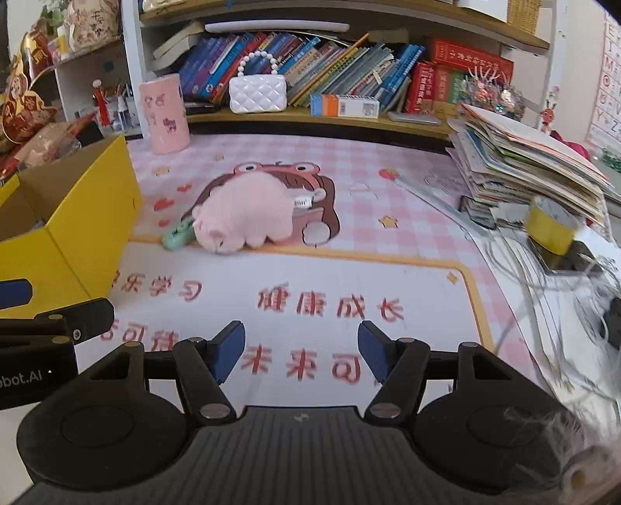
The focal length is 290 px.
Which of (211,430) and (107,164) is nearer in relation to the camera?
(211,430)

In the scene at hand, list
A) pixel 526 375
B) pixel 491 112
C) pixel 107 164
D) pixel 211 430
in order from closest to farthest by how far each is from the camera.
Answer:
pixel 211 430
pixel 526 375
pixel 107 164
pixel 491 112

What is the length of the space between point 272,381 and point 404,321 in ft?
0.447

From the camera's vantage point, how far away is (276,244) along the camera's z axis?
1.119 feet

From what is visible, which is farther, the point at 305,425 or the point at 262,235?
the point at 262,235

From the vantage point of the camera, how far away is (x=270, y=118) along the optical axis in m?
0.599

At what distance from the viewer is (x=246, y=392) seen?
8.45 inches

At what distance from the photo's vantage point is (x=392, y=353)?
9.5cm

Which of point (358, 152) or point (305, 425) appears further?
point (358, 152)

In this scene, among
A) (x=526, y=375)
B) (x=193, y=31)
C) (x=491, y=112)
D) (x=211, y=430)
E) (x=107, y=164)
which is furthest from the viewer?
(x=193, y=31)

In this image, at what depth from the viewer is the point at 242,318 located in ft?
0.877

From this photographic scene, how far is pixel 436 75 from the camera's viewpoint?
54.9cm

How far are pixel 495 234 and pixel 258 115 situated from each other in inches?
21.01

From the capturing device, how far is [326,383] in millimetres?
221

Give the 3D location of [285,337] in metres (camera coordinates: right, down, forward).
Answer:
(-0.013, 0.071, 0.254)

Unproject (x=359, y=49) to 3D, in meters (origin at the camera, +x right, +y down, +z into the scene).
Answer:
(0.135, -0.471, 0.522)

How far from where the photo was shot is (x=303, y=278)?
30.4 centimetres

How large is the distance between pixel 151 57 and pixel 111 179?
49.4 centimetres

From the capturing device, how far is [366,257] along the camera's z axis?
0.326m

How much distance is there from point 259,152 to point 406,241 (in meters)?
0.342

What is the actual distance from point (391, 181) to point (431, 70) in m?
0.363

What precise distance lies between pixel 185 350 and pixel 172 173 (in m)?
0.488

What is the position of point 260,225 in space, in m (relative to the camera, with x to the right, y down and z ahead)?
(-0.042, -0.035, 0.305)
